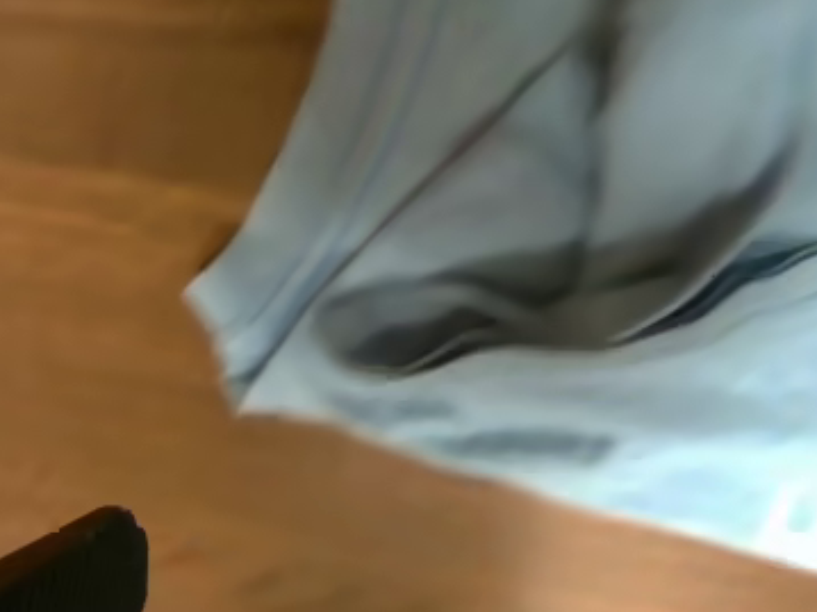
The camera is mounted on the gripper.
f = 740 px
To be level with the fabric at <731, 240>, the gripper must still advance 3in.
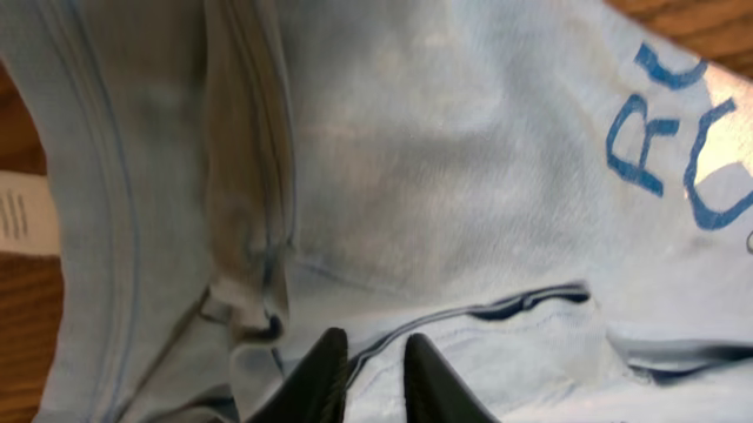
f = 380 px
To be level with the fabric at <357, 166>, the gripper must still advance 2in.
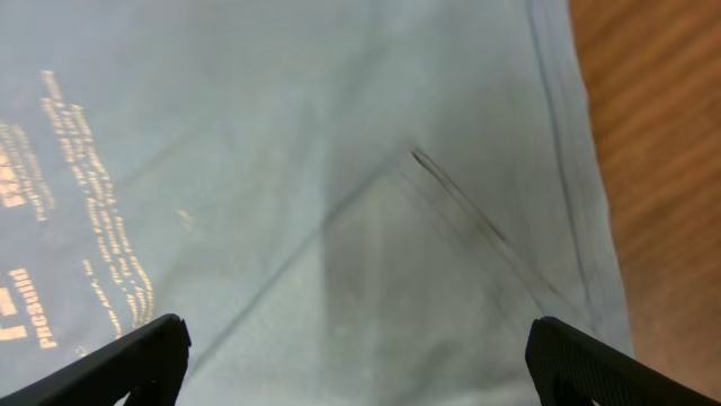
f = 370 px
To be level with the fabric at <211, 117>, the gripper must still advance 5in.
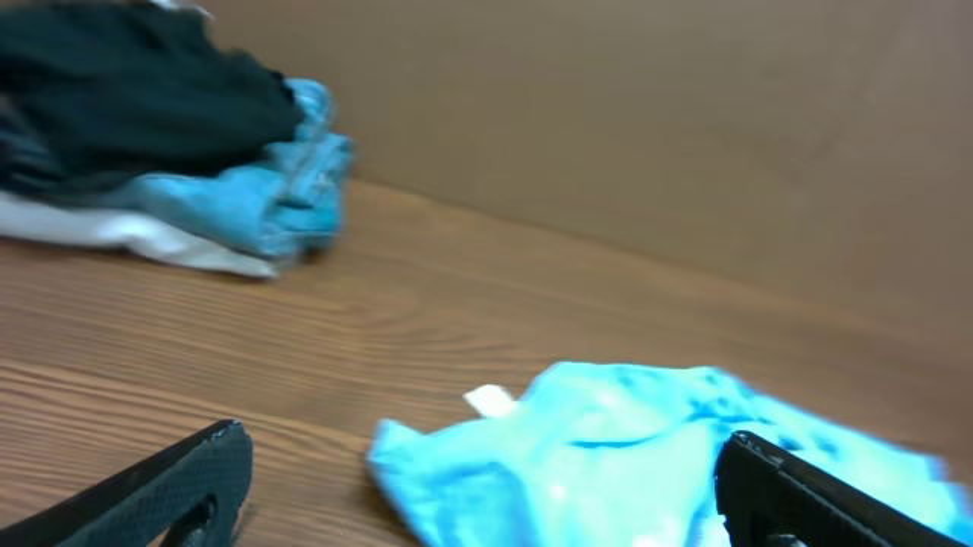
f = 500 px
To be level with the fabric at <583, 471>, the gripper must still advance 6in.
